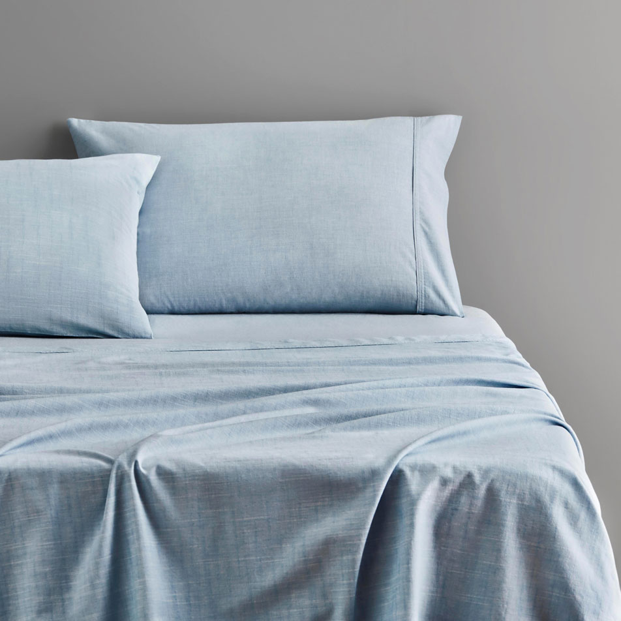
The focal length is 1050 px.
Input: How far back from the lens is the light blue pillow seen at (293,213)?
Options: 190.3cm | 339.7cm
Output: 190.3cm
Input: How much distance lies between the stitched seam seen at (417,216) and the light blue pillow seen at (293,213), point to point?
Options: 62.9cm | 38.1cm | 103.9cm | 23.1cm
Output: 23.1cm
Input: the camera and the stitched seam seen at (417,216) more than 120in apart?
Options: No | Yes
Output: No
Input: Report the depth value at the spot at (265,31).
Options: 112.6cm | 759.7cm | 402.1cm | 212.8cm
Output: 212.8cm
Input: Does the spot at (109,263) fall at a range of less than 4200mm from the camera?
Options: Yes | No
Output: Yes
